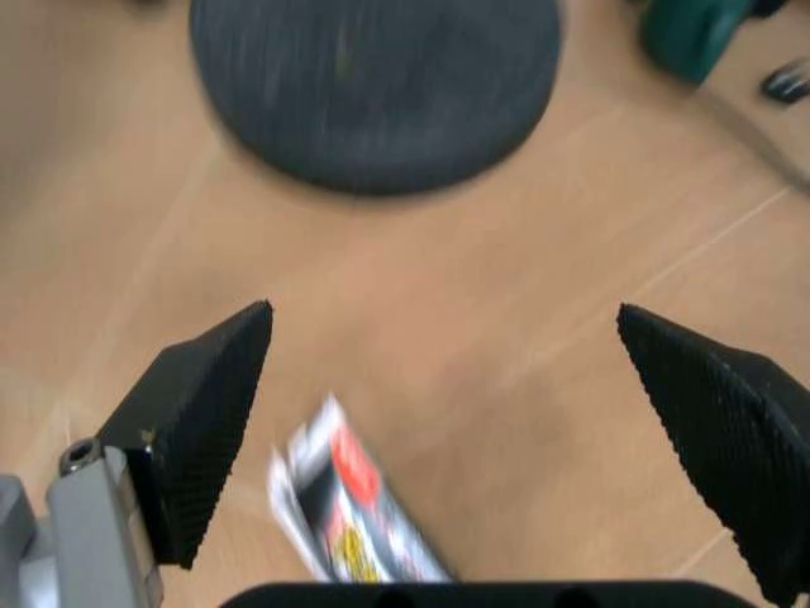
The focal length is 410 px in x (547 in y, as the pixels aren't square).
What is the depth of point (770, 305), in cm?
37.4
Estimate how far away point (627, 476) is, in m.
0.316
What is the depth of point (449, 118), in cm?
39.0
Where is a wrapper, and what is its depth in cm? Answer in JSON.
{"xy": [348, 508], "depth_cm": 28.1}
